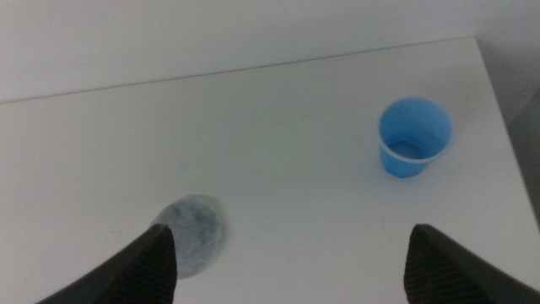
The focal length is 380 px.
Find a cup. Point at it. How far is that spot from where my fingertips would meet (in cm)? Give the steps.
Where the fingertips would meet: at (287, 256), depth ≈ 11.9 cm
Cup: at (415, 122), depth ≈ 39.9 cm
Ahead = object depth − fingertip depth = 39.9 − 11.9 = 28.0 cm
Right of the fingertips ≈ 15.0 cm
Down from the fingertips ≈ -6.4 cm
Straight-line distance = √(ahead² + right² + down²) = √(28.0² + 15.0² + (-6.4)²) = 32.4 cm
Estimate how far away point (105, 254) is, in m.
0.446
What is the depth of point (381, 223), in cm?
40.8
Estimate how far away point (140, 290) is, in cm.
9.2
